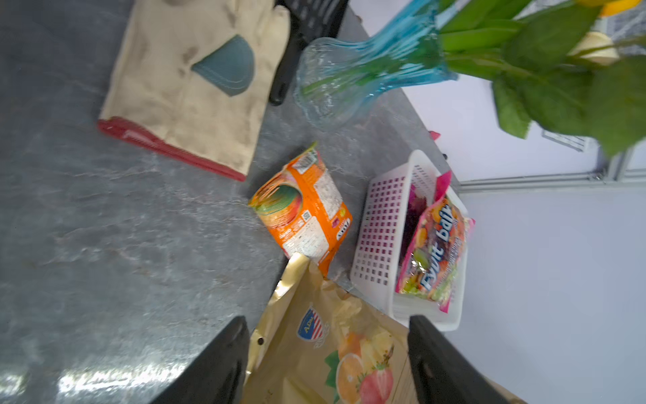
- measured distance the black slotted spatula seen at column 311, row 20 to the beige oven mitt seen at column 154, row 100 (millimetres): 253
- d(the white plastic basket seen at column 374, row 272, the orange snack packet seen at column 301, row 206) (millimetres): 157
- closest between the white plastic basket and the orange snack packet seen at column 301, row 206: orange snack packet
